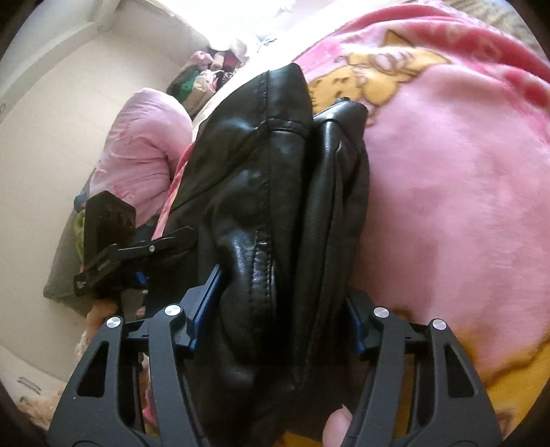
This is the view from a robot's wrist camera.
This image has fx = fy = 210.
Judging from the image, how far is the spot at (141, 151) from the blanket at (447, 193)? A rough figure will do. The spot at (141, 151) and the blanket at (447, 193) are 92 cm apart.
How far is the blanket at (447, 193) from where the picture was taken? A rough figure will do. The distance from the camera to the blanket at (447, 193) comes out to 10 cm.
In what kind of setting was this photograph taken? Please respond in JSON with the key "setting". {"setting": "indoors, in what appears to be a bedroom"}
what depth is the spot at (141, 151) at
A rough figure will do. Measured from the camera, the spot at (141, 151) is 70 cm away.
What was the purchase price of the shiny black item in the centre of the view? The purchase price cannot be determined from the photograph.
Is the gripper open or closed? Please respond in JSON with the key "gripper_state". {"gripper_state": "open"}
